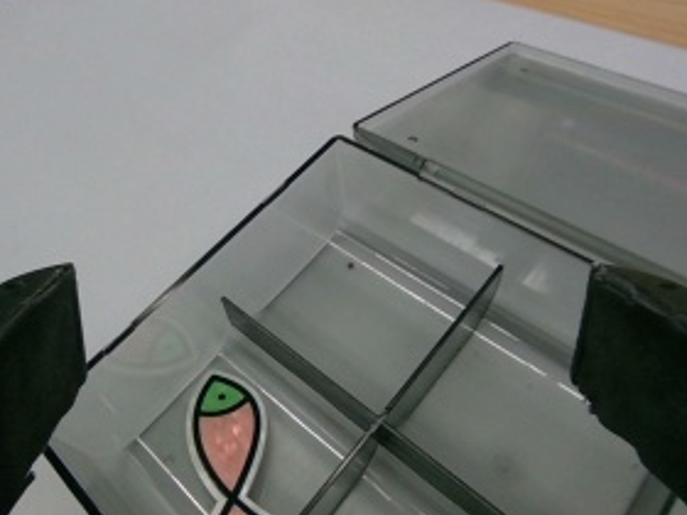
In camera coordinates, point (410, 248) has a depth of 0.191m.
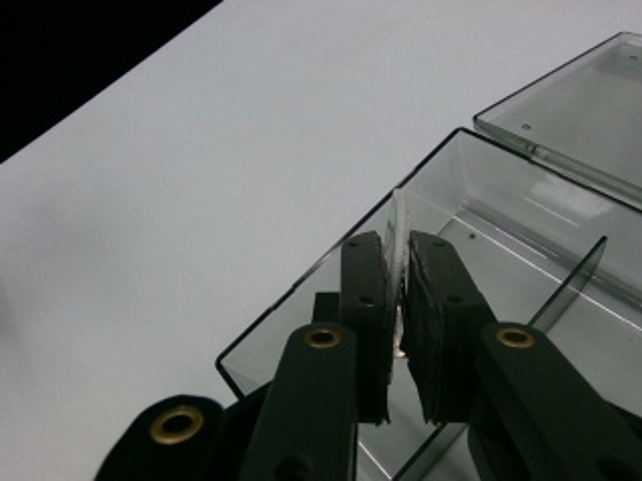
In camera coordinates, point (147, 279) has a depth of 0.242m.
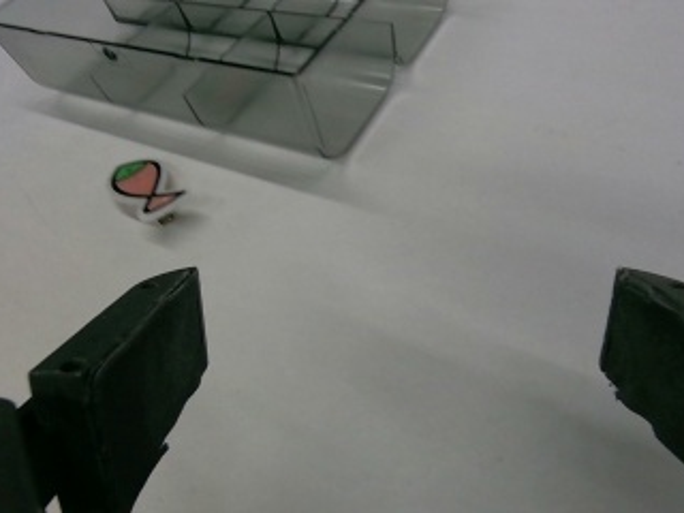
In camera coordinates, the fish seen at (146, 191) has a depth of 0.188m.
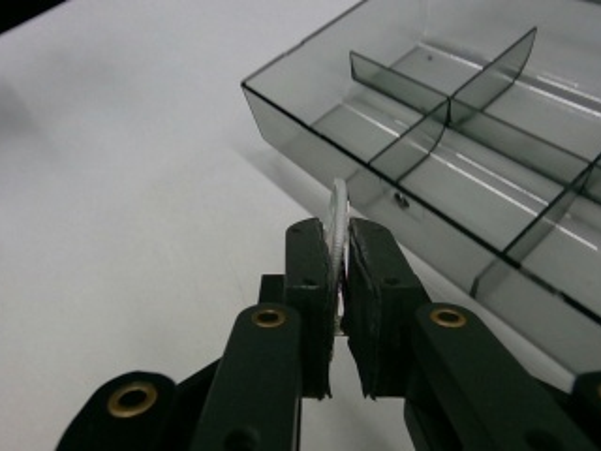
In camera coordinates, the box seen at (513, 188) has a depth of 0.165m.
